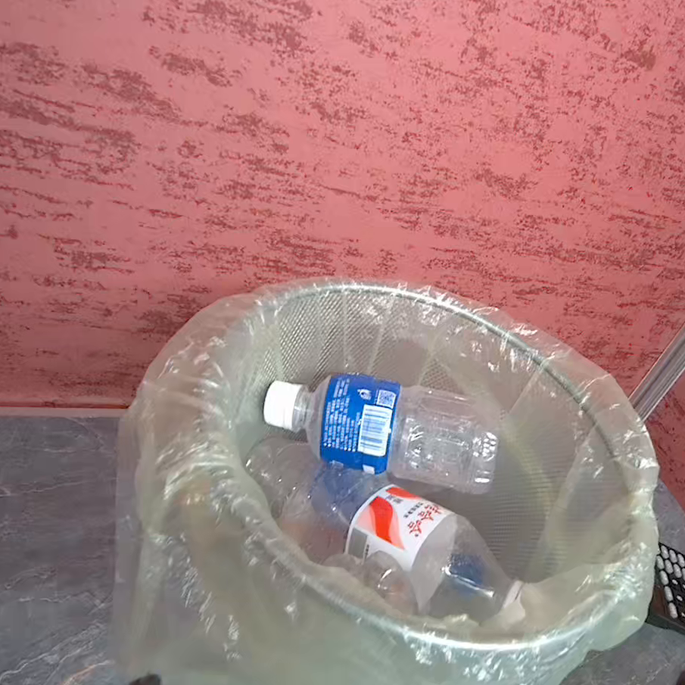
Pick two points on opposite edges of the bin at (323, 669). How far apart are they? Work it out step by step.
Physical span ≈ 27.3 cm
Opposite edges: (115, 523), (659, 539)
Apparent span = √((659 − 115)² + (539 − 523)²) = 544 px
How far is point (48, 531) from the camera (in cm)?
46.1
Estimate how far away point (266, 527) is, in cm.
21.0
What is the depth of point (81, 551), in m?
0.458
